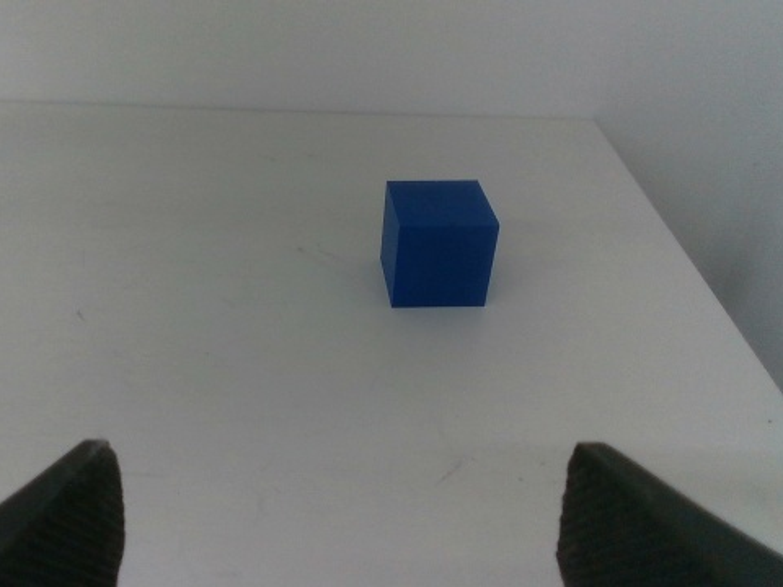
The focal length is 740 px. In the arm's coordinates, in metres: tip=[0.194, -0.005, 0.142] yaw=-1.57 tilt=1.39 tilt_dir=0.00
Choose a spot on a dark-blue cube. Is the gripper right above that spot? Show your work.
Dark-blue cube: at (439, 242)
Spot straight below the gripper: below the picture
Error right in the picture ≈ 0.062 m
Error up in the picture ≈ 0.252 m
Picture right, in the arm's axes = (cos(yaw), sin(yaw)) = (cos(-1.57), sin(-1.57)) = (0.001, -1.000)
Picture up, in the arm's axes = (-sin(yaw), cos(yaw)) = (1.000, 0.001)
Move = error right * picture right + error up * picture up = 0.062 * (0.001, -1.000) + 0.252 * (1.000, 0.001) = (0.252, -0.062) m
Goal = tip + move = (0.194, -0.005) + (0.252, -0.062) = (0.446, -0.067) m
Length of the move = sqrt(0.252^2 + (-0.062)^2) = 0.260 m
Lined up (within 0.02 m)? 0.260 >= 0.02, so no
